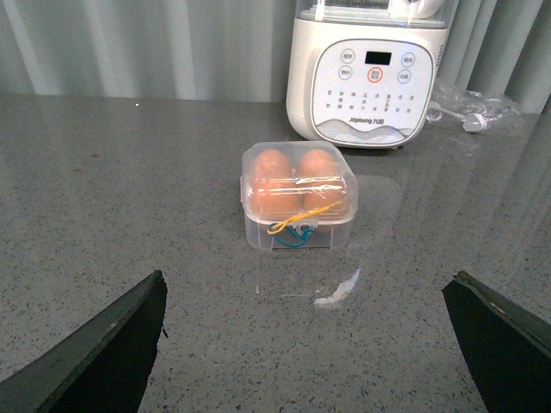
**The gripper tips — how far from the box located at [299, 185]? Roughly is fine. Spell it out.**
one hundred eighty-four millimetres

